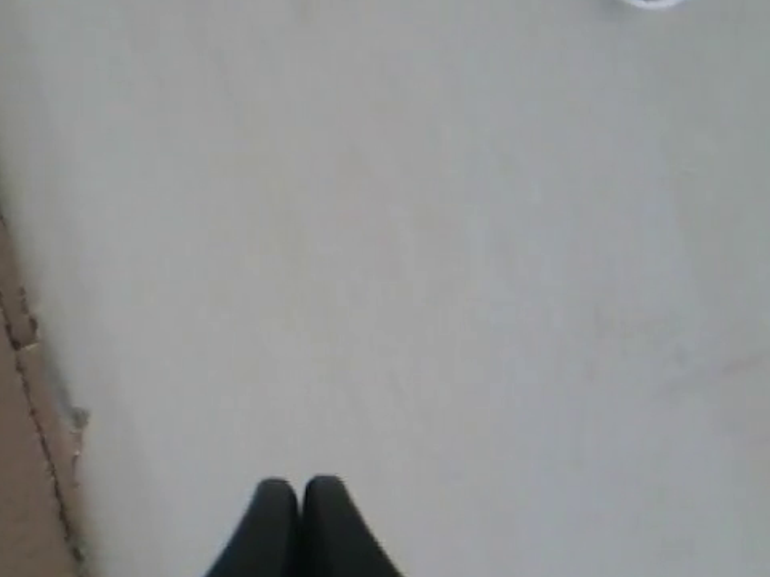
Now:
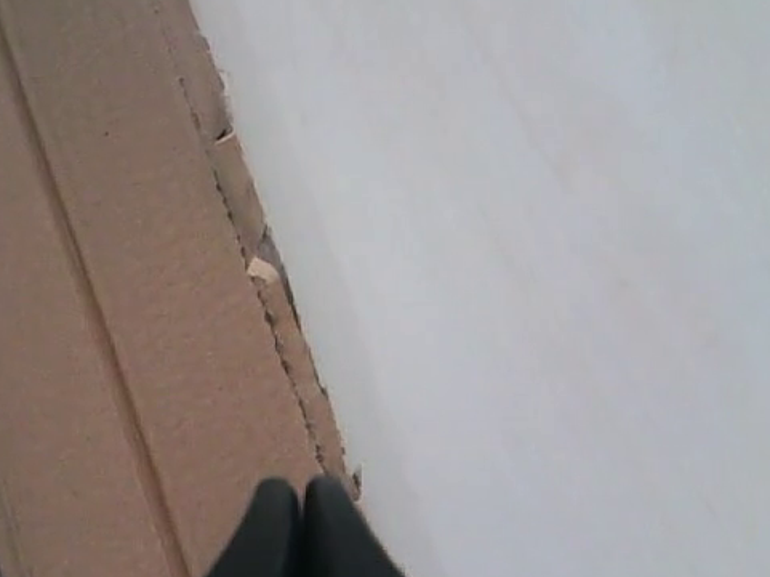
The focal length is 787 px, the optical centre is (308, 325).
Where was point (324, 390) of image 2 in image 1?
[12, 221]
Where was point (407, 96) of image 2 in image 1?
out of view
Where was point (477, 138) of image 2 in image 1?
out of view
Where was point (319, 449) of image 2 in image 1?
[0, 285]
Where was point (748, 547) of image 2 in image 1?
[423, 430]
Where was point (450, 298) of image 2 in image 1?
[166, 137]
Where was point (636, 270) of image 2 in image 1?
[374, 134]
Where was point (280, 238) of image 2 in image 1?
out of view
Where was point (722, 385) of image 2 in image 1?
[435, 271]
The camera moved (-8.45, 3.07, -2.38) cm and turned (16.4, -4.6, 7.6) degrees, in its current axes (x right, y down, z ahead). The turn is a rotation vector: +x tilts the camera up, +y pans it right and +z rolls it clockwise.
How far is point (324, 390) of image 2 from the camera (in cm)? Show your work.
In image 1: (12, 221)
Lens distortion: small
Corrected for the turn = (12, 221) rotated by (-16.4, 4.6, -7.6) degrees = (84, 483)
Parallax in x = 84 - 324 = -240 px
Pixels from centre = 84 - 308 = -224 px
Depth = (focal length × move right - pixels from centre × move ahead) / parallax = (787 × (-8.45) - (-224) × (-2.38)) / (-240) = (-6650.15 - 533.12) / (-240) = -7183.27 / (-240) = 29.9 cm
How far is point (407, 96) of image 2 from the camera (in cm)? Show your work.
In image 1: out of view, so can't triangulate
Depth by eye ≈ 31.9 cm
